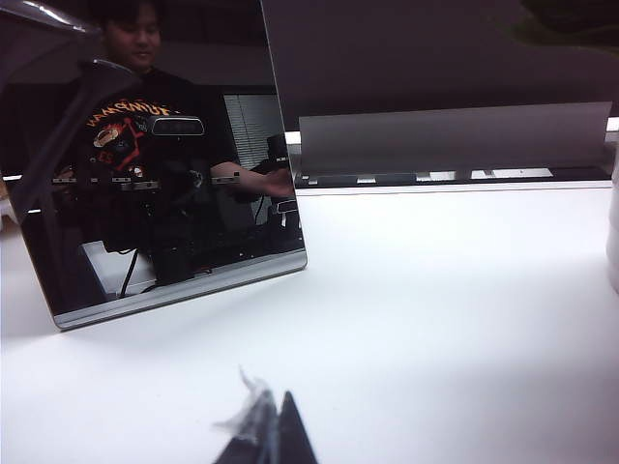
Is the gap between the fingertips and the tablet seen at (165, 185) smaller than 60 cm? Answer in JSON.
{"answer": true}
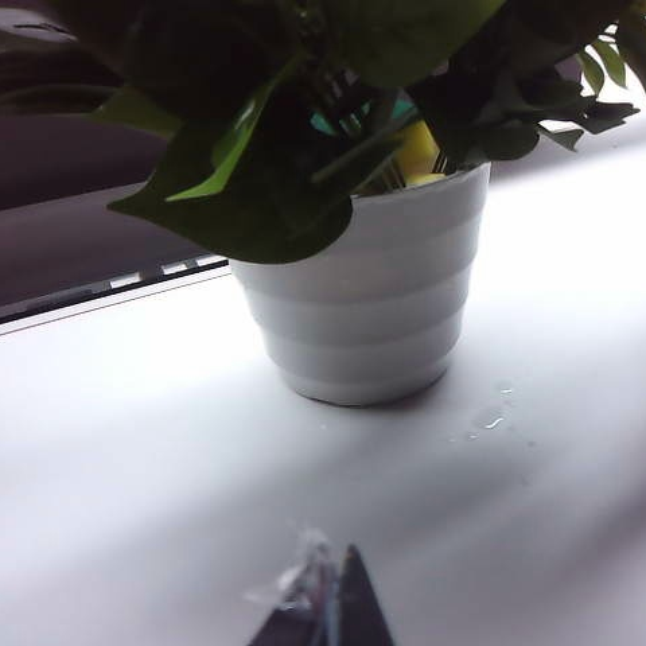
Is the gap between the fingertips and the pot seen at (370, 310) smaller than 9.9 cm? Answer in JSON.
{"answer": false}
